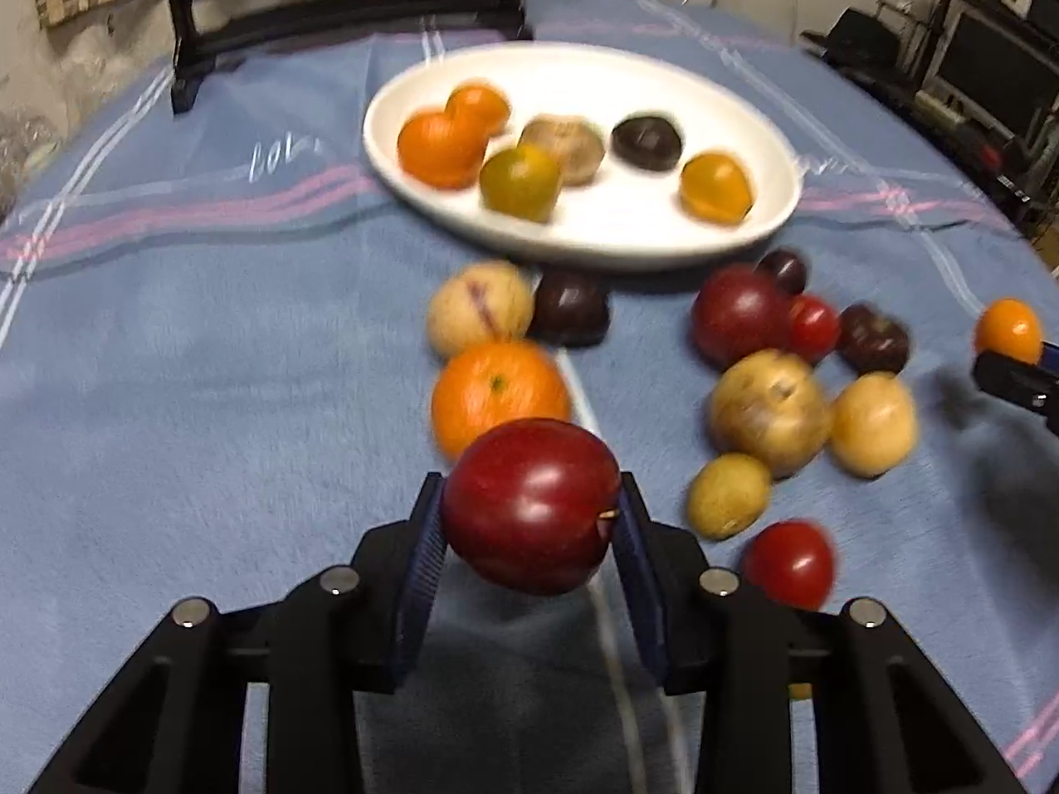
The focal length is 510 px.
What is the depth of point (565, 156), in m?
0.25
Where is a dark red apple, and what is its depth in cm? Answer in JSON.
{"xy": [531, 505], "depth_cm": 9.4}
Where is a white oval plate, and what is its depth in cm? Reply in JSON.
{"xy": [634, 226], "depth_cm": 24.9}
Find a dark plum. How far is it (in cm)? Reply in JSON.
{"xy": [569, 308], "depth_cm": 19.3}
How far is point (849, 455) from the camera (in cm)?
16.4
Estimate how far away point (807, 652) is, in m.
0.06
